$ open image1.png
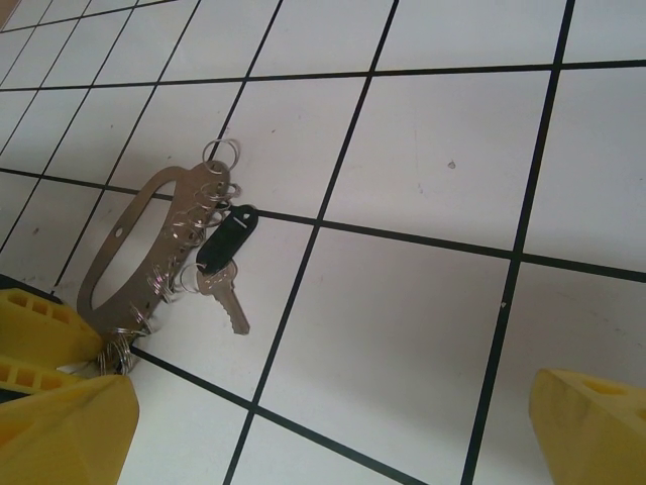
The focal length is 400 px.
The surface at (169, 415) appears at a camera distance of 213 millimetres.
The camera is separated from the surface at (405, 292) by 185 millimetres.
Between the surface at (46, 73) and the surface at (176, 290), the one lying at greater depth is the surface at (46, 73).
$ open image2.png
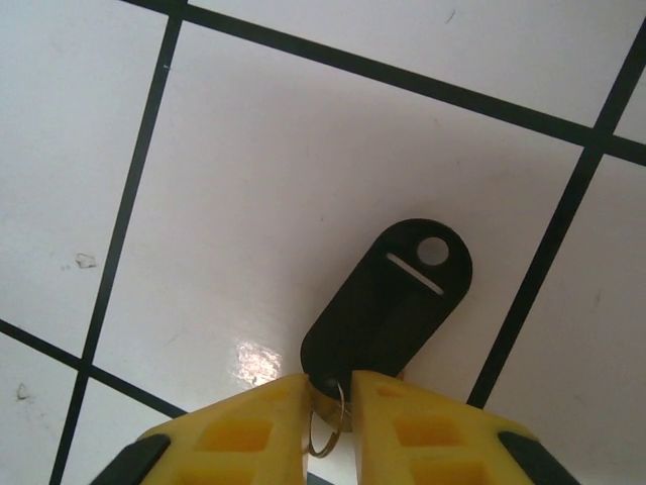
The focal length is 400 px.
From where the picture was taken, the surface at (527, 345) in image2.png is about 88 millimetres away.
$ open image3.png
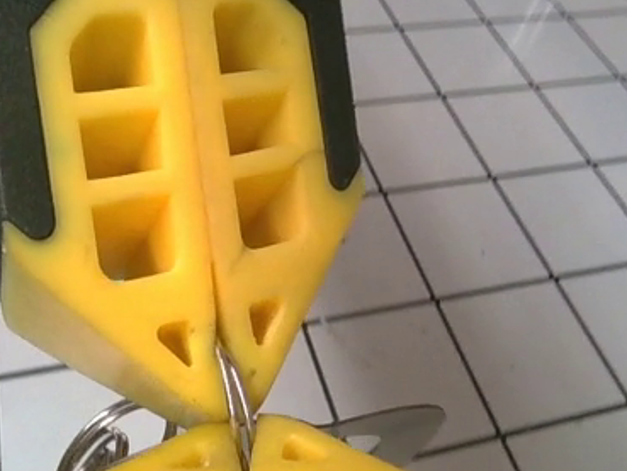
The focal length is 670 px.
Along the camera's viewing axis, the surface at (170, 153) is 85 millimetres out.
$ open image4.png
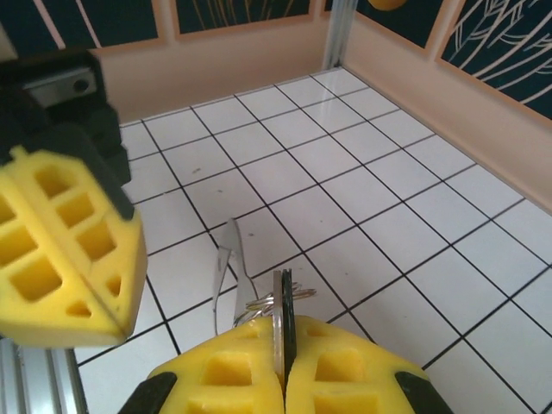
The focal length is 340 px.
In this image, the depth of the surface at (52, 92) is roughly 129 millimetres.
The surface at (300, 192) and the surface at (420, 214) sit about 194 millimetres from each other.
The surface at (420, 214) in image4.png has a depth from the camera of 541 millimetres.
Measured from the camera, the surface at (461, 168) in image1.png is 195 millimetres away.
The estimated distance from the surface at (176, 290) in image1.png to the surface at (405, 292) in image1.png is 142 millimetres.
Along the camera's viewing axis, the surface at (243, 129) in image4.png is 656 millimetres out.
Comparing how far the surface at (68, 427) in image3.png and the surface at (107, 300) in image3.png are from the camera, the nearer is the surface at (107, 300) in image3.png.
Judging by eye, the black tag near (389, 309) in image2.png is 91 millimetres from the camera.
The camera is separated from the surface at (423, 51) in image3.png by 664 millimetres.
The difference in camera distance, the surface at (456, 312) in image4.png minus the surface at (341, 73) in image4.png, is -392 millimetres.
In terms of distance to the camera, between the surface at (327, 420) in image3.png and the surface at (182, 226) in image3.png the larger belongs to the surface at (327, 420) in image3.png.
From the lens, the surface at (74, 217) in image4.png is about 110 millimetres away.
